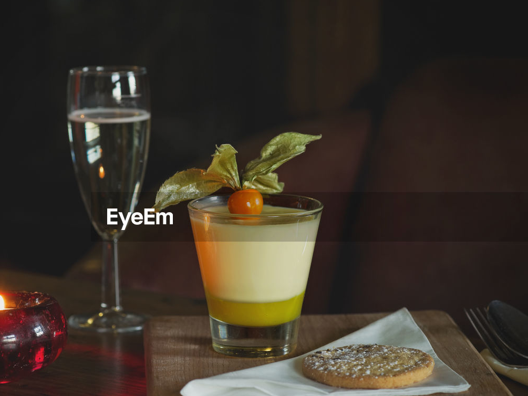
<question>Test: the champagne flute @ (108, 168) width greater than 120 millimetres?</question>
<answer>no</answer>
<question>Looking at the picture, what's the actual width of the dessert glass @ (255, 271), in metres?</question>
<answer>0.068 metres</answer>
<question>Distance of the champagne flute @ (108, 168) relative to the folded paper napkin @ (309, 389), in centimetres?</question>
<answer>26.7 centimetres</answer>
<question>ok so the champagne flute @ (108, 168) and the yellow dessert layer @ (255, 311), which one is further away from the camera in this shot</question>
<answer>the champagne flute</answer>
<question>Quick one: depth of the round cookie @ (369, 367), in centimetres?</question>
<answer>62.7 centimetres</answer>
